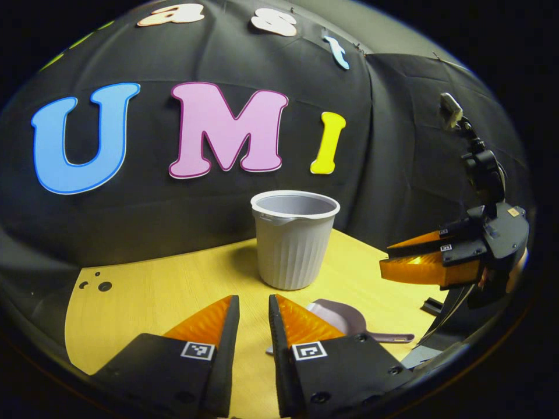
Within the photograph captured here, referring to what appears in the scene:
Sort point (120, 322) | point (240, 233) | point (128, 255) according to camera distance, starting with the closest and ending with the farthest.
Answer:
1. point (120, 322)
2. point (128, 255)
3. point (240, 233)

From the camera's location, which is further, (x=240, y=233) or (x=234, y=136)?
(x=240, y=233)

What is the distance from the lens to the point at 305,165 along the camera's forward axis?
0.760 m

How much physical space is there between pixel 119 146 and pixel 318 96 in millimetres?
780

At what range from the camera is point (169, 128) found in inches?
15.76

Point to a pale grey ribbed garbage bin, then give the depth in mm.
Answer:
(293, 239), 419 mm

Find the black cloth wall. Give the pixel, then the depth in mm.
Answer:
(173, 221), 523 mm

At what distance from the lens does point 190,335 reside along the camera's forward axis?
74 millimetres

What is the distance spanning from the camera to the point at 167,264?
542mm

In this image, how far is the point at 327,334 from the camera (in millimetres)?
83

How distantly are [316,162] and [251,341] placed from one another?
2.542 ft

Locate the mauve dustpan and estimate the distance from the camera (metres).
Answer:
[347,319], 0.353 metres

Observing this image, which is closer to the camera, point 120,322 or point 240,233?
point 120,322

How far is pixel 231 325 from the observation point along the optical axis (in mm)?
94

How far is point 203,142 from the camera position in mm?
484

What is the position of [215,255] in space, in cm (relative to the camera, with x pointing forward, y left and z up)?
(63.4, 23.0, -19.1)

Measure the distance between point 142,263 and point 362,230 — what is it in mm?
1259

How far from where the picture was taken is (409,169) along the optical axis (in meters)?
1.008

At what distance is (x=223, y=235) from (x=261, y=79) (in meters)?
0.659

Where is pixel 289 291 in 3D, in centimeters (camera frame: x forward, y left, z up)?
(48.1, -3.4, -26.4)
